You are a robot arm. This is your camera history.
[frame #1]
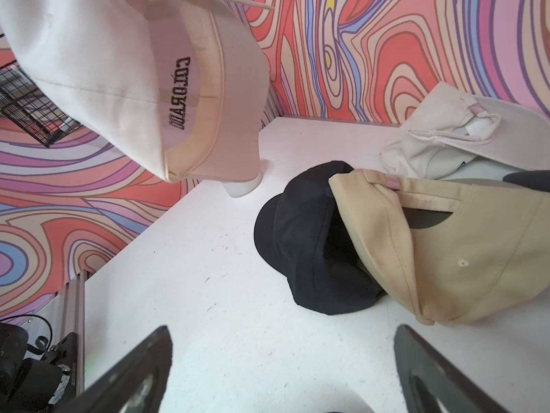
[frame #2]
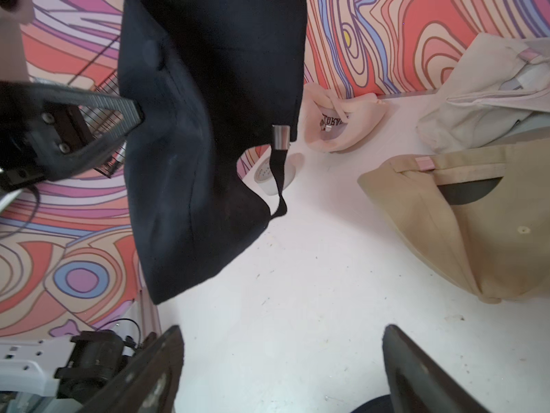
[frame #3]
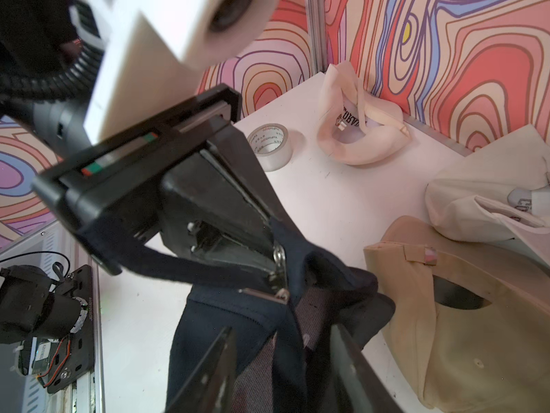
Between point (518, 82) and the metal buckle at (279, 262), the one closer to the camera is the metal buckle at (279, 262).
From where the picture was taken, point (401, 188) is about 16.0 inches away.
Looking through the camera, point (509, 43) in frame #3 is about 12.4 inches away.
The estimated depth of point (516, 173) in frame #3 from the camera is 12.9 inches.
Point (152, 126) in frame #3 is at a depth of 4.0 inches.
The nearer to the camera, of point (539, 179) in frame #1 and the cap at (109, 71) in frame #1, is the cap at (109, 71) in frame #1.
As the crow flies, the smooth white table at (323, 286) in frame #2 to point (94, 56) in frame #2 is 26.2 inches.
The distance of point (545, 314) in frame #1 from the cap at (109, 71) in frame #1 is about 15.9 inches.
